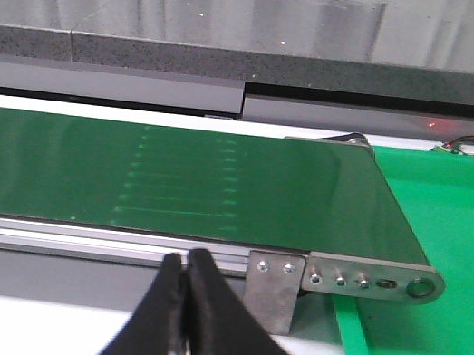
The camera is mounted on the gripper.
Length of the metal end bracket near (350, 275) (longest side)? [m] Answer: 0.082 m.
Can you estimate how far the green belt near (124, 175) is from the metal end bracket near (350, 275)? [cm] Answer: 16.6 cm.
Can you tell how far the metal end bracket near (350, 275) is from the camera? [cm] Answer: 26.9 cm.
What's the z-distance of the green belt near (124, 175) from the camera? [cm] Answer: 32.9 cm.
